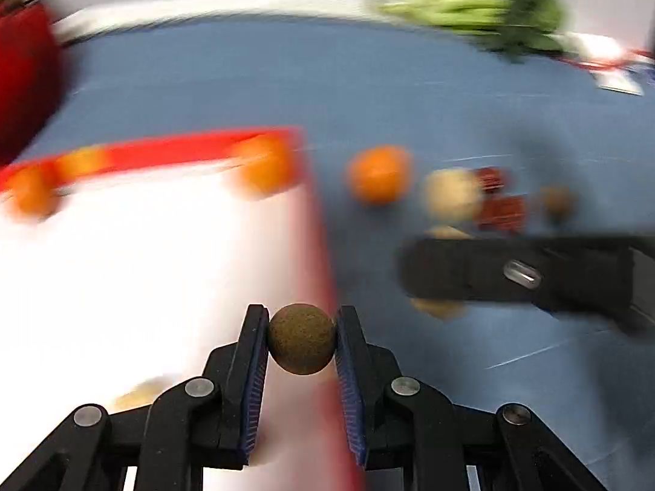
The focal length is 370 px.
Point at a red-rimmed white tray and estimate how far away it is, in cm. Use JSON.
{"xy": [31, 321], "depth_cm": 16.9}
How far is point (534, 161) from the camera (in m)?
0.238
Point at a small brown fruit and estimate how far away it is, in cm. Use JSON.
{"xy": [300, 329], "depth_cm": 10.9}
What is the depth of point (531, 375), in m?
0.161
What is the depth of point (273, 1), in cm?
32.8
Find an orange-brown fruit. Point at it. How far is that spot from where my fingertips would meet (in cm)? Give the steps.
Where the fingertips would meet: at (297, 316), depth ≈ 13.1 cm
Orange-brown fruit: at (380, 174), depth ≈ 20.3 cm
Ahead = object depth - fingertip depth = 20.3 - 13.1 = 7.2 cm
Right of the fingertips ≈ 4.7 cm
Down from the fingertips ≈ -6.0 cm
Straight-line distance = √(ahead² + right² + down²) = √(7.2² + 4.7² + (-6.0)²) = 10.5 cm
